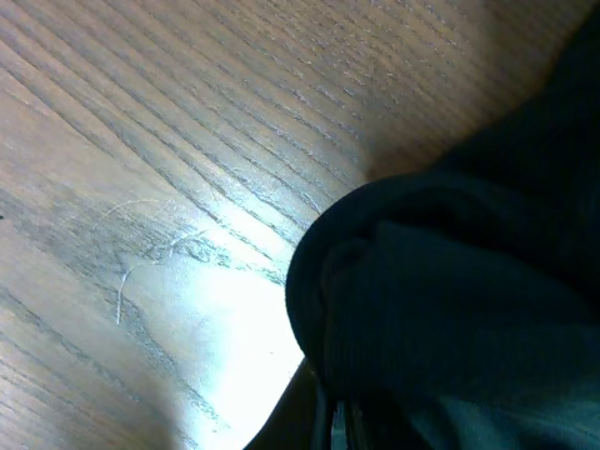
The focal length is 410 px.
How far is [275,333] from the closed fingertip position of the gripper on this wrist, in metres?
0.06

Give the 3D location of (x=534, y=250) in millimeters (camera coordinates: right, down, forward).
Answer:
(75, 8, 123)

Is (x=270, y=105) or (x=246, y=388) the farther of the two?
(x=246, y=388)

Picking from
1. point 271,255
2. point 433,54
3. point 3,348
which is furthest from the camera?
point 3,348

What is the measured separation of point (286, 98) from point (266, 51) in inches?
0.64

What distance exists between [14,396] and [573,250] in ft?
0.72

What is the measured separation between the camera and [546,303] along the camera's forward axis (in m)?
0.12

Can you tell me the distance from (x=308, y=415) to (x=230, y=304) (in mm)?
96

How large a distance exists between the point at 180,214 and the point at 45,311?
6.9 cm

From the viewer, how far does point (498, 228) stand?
0.405ft

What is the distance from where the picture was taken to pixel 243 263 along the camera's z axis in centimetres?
15.1

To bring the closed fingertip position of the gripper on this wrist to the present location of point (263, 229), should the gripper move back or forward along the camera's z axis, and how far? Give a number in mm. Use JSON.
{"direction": "forward", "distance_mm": 53}

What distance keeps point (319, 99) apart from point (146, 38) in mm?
61

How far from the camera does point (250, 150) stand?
14.3 centimetres

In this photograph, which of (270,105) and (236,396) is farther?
(236,396)

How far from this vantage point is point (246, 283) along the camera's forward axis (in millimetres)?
153

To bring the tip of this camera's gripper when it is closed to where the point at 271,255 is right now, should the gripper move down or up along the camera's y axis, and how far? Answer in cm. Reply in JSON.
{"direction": "up", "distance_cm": 2.3}

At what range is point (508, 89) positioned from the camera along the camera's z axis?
0.13 m

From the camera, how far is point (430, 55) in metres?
0.13

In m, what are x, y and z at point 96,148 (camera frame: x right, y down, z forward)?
(-0.072, -0.027, 0.151)

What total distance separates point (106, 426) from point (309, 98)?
155mm

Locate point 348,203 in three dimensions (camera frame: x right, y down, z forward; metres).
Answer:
(0.016, -0.007, 0.129)

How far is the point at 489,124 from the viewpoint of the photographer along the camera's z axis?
13.0cm

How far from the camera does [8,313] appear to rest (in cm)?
16.9

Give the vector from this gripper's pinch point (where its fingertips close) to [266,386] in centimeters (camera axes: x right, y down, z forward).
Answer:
(-2.1, 2.9, 6.5)

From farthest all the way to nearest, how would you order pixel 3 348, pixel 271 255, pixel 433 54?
pixel 3 348, pixel 271 255, pixel 433 54

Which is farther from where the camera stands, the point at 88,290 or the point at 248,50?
the point at 88,290
